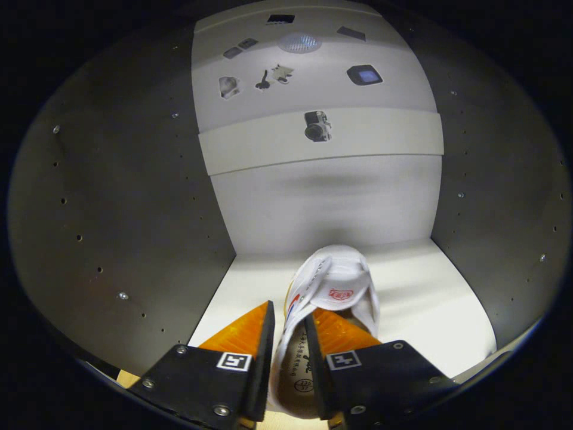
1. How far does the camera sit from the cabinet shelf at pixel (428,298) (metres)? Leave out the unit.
0.18
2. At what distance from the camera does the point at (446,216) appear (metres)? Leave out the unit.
0.23
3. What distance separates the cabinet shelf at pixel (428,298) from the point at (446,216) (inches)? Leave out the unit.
6
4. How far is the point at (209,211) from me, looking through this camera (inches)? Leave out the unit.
11
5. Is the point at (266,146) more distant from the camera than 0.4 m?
no
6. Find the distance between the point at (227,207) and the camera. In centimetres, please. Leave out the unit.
30
